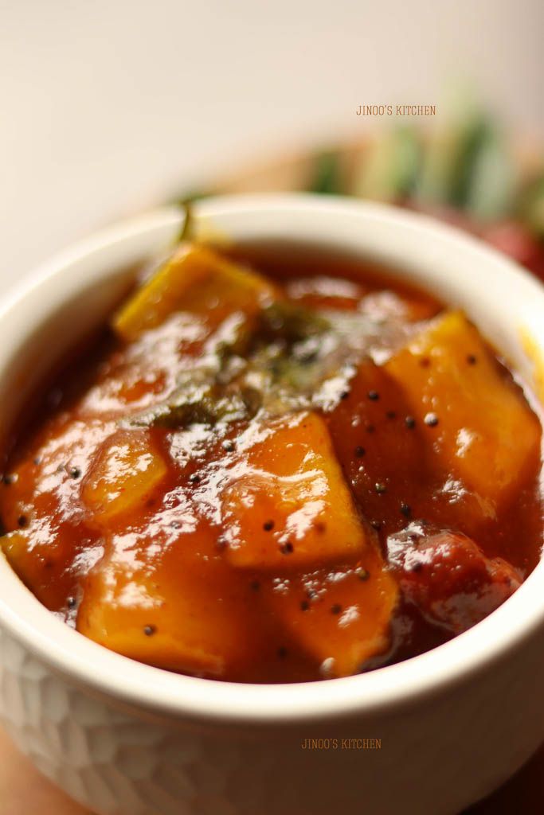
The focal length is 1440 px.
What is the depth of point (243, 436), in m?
0.221
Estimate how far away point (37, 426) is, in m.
0.237
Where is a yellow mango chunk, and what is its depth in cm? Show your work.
Pixel: (168, 610)
Edge pixels: (85, 584), (254, 641)
Apparent size = sqrt((254 - 85)**2 + (641 - 584)**2) = 178 px
Real size ~ 2.5 cm
Distance = focal length * real size / apparent size = 1440 * 2.5 / 178 = 20.2 cm
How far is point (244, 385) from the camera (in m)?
0.232
